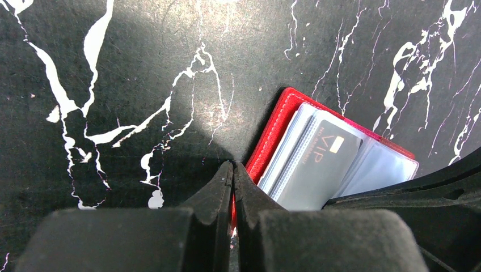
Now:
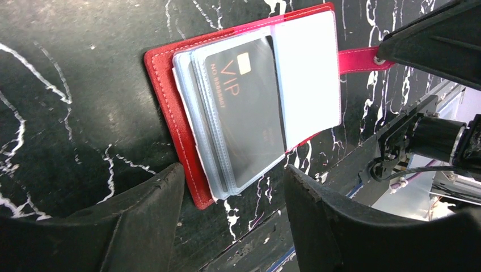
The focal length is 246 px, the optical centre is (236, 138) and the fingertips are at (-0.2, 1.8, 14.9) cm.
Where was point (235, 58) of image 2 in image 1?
[336, 135]
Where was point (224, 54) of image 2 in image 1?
[333, 128]
